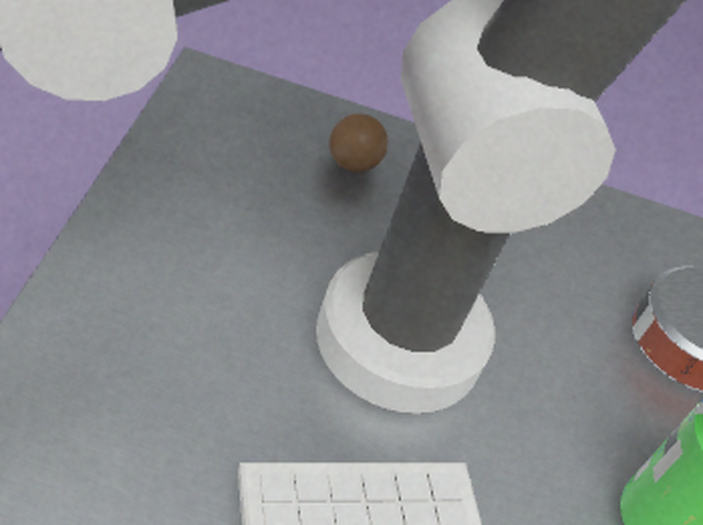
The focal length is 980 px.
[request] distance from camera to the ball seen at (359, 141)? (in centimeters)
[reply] 70.3
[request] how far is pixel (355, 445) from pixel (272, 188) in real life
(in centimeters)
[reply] 21.3
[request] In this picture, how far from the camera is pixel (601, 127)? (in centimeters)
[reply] 45.2
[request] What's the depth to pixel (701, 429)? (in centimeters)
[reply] 52.0
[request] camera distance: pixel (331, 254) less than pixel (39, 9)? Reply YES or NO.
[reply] NO
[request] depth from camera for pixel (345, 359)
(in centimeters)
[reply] 58.6
